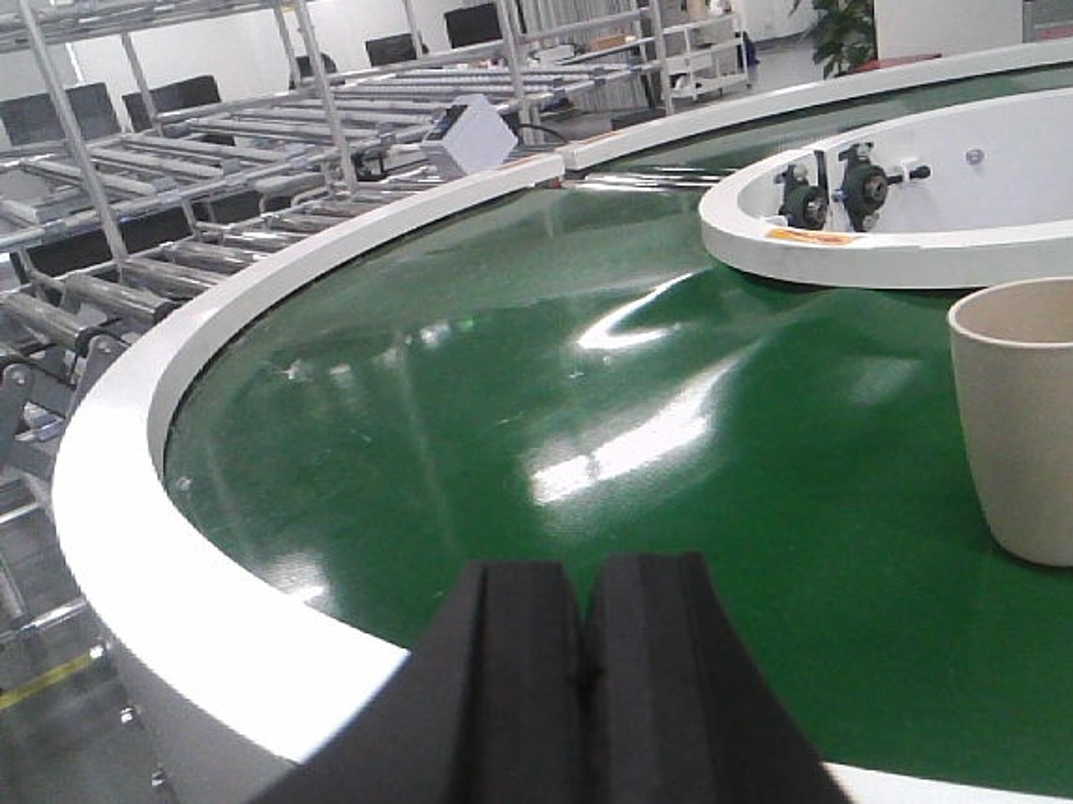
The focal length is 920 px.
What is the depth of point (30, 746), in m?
1.744
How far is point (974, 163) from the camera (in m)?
1.142
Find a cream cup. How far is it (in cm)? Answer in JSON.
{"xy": [1060, 418], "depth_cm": 33.9}
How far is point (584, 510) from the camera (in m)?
0.491
